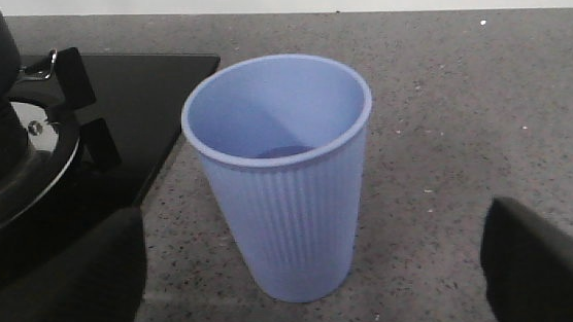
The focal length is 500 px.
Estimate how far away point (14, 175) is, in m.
0.339
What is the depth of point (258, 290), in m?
0.269
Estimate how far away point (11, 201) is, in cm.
32.2
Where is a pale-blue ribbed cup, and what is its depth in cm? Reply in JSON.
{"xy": [275, 123], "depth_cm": 27.0}
